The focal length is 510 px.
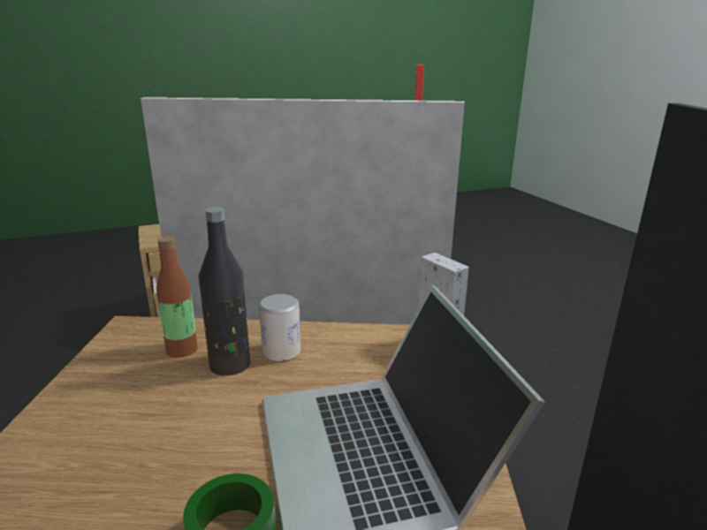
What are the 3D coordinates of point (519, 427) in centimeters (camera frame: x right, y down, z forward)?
(19.0, 18.7, 59.1)

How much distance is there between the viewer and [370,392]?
868 millimetres

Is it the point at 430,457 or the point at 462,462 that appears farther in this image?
the point at 430,457

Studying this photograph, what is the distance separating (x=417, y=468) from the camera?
2.337ft

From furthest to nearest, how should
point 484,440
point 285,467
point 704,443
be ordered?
point 704,443
point 285,467
point 484,440

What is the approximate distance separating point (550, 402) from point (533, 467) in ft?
1.179

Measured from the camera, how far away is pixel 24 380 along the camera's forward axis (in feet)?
6.503

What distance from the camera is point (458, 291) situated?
3.062 feet

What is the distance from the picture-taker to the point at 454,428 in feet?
2.259

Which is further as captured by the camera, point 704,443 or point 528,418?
point 704,443

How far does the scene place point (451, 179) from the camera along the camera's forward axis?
1.299m

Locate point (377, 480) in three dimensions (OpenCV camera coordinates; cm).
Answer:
(3.3, 29.0, 69.0)

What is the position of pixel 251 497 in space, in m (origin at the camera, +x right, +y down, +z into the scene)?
(-0.128, 0.292, 0.645)

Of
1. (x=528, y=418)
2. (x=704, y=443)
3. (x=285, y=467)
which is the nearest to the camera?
(x=528, y=418)

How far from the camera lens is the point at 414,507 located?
651mm

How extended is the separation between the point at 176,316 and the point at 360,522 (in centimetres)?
51.2

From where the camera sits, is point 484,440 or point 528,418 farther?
point 484,440

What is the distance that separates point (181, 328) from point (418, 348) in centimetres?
44.6

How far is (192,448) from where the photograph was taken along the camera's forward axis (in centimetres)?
76.2

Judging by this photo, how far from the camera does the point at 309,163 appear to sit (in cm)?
129.9

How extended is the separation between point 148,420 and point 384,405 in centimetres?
37.8

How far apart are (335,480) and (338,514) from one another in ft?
0.183

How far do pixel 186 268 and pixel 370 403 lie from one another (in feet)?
2.613
